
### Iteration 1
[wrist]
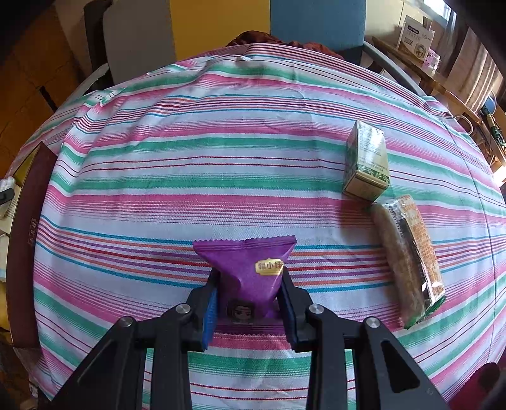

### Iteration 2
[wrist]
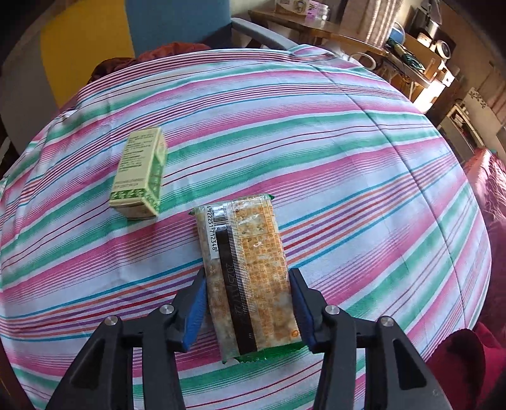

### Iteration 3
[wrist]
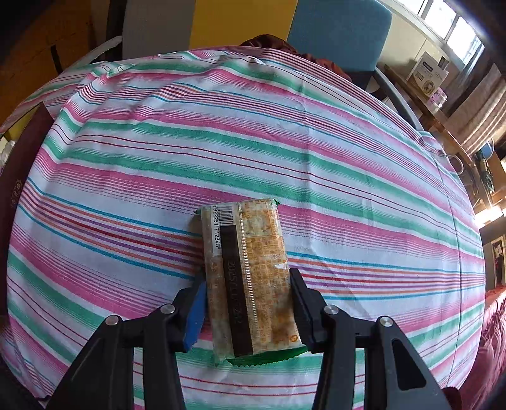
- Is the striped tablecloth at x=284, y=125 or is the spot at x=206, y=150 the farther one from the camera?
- The striped tablecloth at x=284, y=125 is farther.
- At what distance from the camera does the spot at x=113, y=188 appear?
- Depth: 5.2 in.
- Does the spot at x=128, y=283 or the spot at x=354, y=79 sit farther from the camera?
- The spot at x=354, y=79.
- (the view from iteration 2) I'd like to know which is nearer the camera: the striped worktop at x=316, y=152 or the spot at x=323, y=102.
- The striped worktop at x=316, y=152 is closer to the camera.
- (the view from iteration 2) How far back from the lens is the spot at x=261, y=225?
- 4.6 in or so.
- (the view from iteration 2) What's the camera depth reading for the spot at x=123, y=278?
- About 4.7 in.
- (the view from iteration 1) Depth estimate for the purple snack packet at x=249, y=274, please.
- Roughly 3.6 in from the viewpoint.
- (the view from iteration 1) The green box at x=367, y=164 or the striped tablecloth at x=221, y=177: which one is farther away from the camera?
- The farther one is the striped tablecloth.
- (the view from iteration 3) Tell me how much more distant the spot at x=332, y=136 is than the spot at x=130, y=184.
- The gap is 2.5 in.
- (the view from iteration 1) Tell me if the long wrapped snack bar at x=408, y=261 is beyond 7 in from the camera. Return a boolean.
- false
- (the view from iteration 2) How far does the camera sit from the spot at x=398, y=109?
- Roughly 9.4 in from the viewpoint.
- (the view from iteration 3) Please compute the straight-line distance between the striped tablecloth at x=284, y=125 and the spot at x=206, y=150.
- It's about 3.6 in.
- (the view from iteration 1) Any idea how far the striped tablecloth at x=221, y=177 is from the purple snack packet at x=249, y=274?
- About 3.5 in.
